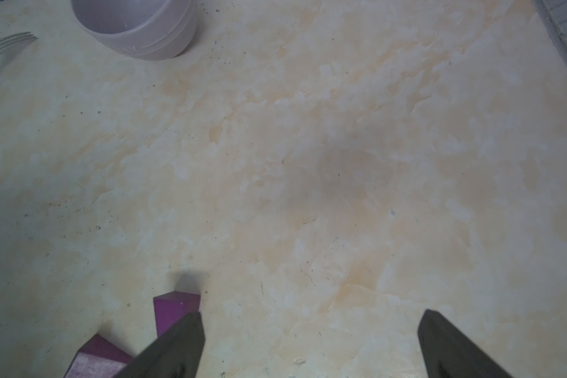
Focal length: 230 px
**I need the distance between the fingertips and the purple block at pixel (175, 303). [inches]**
6.4 in

